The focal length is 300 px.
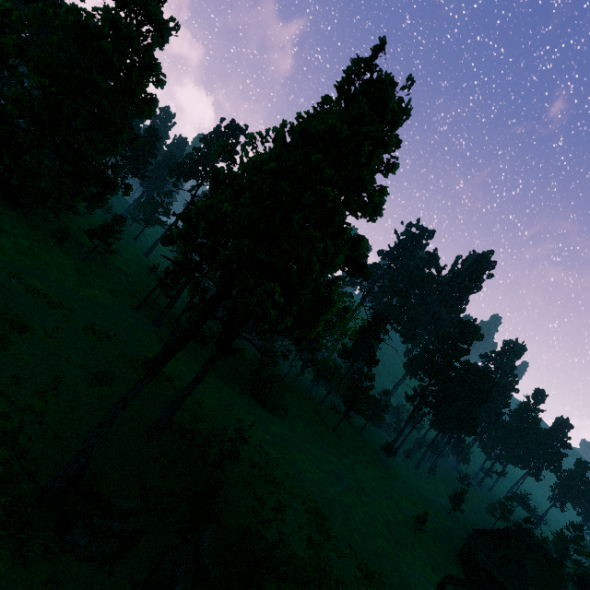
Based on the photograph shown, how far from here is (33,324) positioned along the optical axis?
2577 cm

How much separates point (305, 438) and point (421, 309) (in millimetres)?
47329

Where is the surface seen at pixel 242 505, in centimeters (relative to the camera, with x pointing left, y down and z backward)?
(439, 1776, -2488)

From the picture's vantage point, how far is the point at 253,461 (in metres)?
32.0

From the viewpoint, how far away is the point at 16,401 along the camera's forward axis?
18.7m

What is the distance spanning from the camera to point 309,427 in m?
54.4

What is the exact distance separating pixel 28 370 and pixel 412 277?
2997 inches

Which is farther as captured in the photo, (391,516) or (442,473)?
(442,473)

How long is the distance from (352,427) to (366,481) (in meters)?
17.1

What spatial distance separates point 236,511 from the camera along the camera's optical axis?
23812 millimetres

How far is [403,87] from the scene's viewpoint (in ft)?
49.8

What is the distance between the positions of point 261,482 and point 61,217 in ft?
161

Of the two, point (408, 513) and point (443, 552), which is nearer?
point (443, 552)

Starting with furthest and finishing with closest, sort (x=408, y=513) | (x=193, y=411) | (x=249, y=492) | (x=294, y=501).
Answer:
(x=408, y=513), (x=193, y=411), (x=294, y=501), (x=249, y=492)

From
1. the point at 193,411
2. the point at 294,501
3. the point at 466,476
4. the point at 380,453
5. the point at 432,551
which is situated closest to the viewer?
the point at 294,501

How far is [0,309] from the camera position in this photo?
2416 cm

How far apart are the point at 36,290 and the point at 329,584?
37.8 metres

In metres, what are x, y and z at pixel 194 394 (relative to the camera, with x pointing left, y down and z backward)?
(12.82, 12.59, -37.47)

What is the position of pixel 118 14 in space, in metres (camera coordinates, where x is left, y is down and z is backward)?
(9.22, -14.67, -15.41)

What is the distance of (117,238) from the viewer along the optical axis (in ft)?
144

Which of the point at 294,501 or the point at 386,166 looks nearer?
the point at 386,166

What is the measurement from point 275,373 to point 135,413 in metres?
30.0

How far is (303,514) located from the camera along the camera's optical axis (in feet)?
96.9
